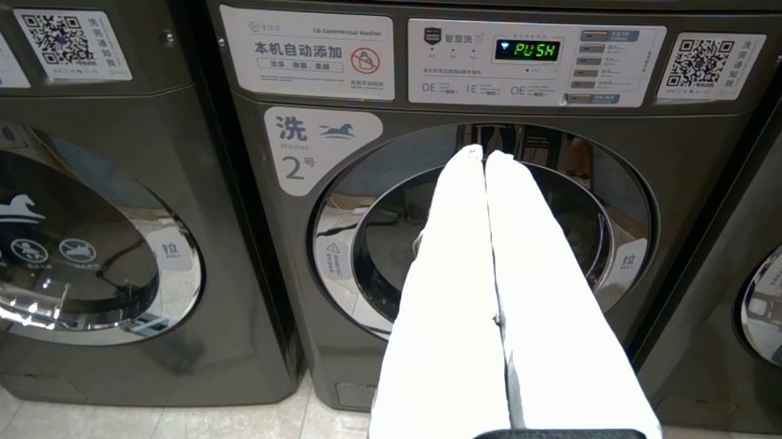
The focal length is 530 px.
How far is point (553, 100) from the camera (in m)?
0.636
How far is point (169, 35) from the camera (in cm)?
61.9
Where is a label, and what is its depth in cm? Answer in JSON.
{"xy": [304, 53], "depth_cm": 59.9}
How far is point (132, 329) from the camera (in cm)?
99.0
